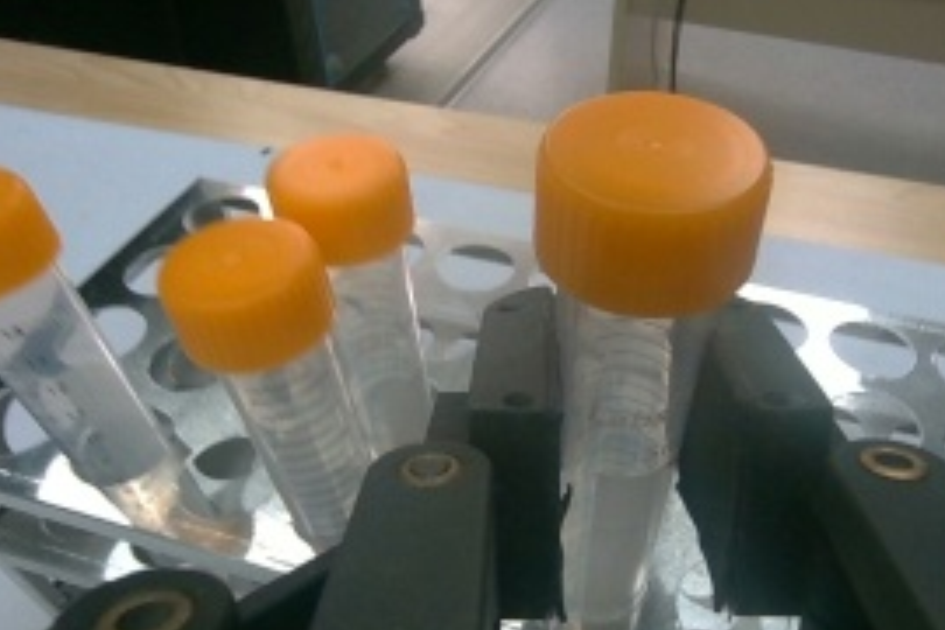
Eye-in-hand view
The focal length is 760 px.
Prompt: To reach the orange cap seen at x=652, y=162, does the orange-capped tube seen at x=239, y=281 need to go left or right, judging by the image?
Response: right

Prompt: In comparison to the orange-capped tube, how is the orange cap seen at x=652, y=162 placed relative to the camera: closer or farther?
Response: closer

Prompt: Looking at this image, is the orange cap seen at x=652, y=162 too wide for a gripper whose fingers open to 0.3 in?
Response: yep

